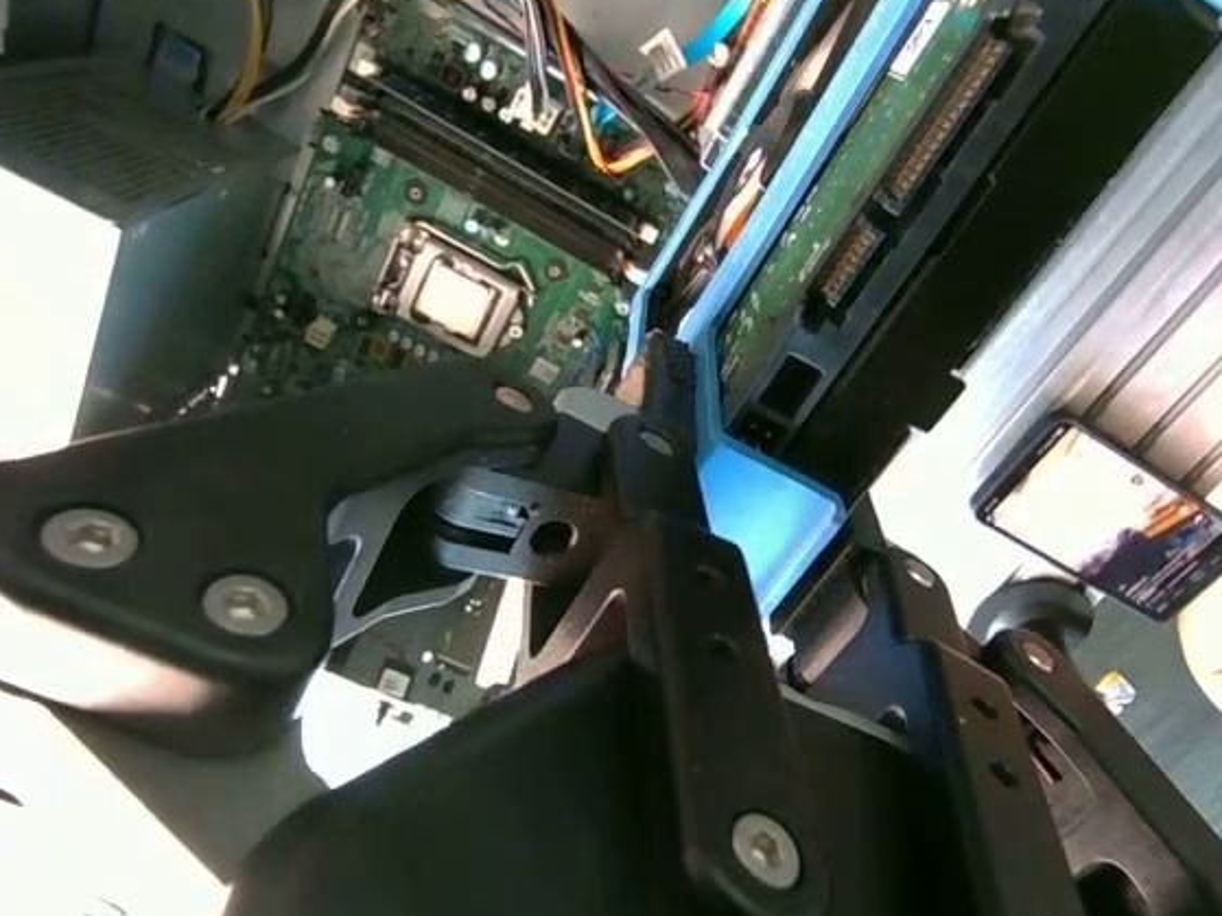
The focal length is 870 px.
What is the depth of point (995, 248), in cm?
11.3
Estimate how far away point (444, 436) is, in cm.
9.7
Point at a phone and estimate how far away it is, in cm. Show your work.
Position in the image: (1070, 497)
Opposite edges: (1078, 576), (1147, 467)
Size in the image = sqrt((1147 - 1078)^2 + (576 - 467)^2) = 129 px
True size: about 7.7 cm
Depth = focal length * true size / size in the image = 870 * 7.7 / 129 = 51.9 cm
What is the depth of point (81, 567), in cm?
6.3
